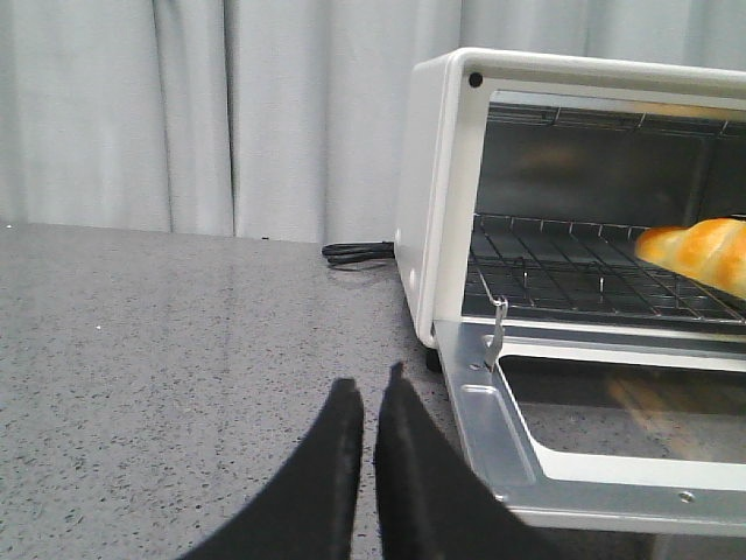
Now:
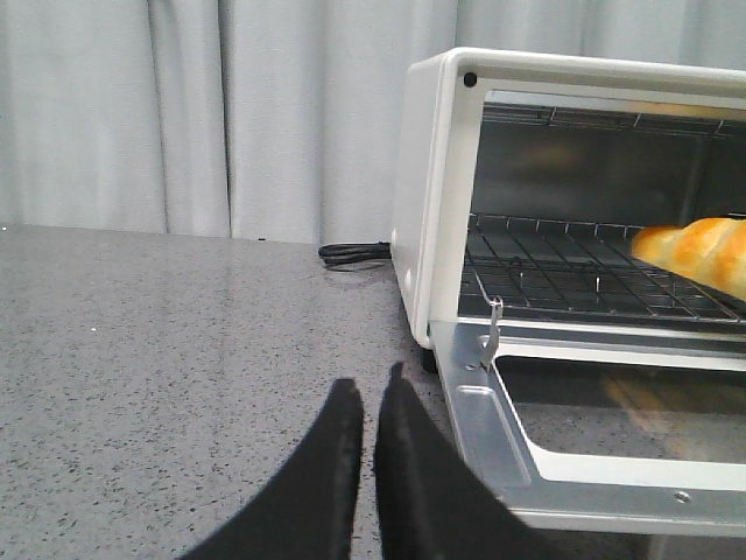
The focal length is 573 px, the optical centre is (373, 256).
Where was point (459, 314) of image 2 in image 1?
[464, 313]
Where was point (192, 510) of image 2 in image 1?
[198, 507]
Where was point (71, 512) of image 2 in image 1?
[78, 509]
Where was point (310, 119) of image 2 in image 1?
[314, 118]
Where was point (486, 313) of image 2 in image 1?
[491, 312]
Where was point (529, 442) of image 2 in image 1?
[534, 442]
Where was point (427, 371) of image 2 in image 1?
[431, 370]
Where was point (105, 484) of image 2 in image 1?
[111, 481]
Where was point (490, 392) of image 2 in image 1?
[494, 391]
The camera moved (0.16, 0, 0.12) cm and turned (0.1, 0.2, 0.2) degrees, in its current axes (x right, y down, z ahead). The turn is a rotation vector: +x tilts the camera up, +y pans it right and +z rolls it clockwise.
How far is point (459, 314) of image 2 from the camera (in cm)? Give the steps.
Match in image 1: (464, 313)
Lens distortion: small
Corrected for the turn = (464, 313) rotated by (-0.1, -0.2, -0.2) degrees = (462, 314)
Shift in x = 462 - 459 = 3 px, too small to triangulate
Depth by eye ≈ 36.6 cm
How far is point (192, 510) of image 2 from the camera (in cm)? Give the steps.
Match in image 1: (198, 507)
Lens distortion: small
Corrected for the turn = (198, 507) rotated by (-0.1, -0.2, -0.2) degrees = (197, 509)
Shift in x = 197 - 192 = 5 px, too small to triangulate
Depth by eye ≈ 25.3 cm
